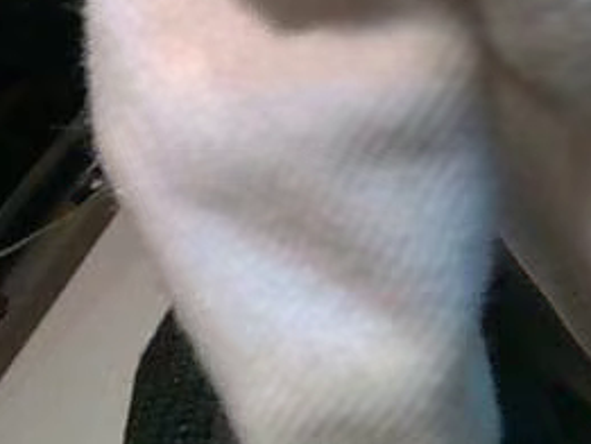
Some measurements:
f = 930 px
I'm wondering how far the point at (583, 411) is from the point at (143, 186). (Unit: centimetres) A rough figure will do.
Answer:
4 cm
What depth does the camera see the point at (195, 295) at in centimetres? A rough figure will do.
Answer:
6 cm
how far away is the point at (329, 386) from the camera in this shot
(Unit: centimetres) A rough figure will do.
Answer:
6 cm
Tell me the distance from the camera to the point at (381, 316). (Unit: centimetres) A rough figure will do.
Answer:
6 cm
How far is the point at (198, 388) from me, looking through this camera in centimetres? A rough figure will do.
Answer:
7 cm
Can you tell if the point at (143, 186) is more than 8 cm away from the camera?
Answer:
Nope
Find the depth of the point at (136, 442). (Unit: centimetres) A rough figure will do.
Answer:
7 cm
